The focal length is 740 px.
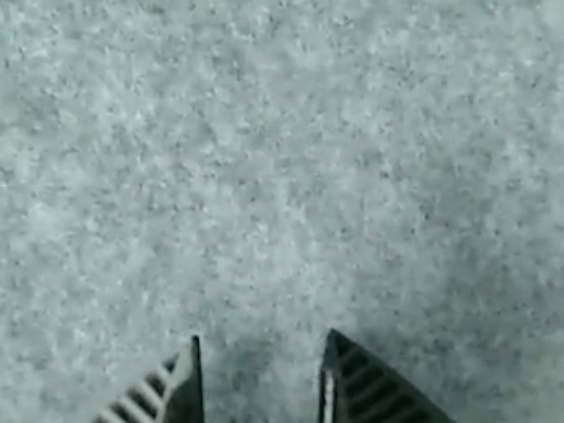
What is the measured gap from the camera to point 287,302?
14.2 cm

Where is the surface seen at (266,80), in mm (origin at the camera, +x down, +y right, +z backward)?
(-25, -3, -143)

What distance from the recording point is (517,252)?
0.152 m

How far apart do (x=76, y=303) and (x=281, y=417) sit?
0.146ft

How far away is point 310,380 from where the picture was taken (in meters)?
0.142

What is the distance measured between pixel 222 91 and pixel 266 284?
3.7 cm

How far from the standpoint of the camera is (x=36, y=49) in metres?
0.135

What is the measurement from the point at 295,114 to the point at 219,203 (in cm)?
2.3

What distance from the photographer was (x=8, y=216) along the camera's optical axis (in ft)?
0.432

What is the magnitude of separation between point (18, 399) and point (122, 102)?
0.058 metres

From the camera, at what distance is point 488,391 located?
0.151 metres

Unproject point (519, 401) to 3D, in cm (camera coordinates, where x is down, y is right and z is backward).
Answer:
(3.9, 4.9, -15.2)

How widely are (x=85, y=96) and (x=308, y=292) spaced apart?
56 mm

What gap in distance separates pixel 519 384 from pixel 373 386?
2.01 inches

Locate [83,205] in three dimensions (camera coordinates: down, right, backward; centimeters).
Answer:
(-0.1, -3.6, -13.5)

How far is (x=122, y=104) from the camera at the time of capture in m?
0.137

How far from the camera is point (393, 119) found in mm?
148

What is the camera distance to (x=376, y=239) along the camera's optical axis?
146 millimetres
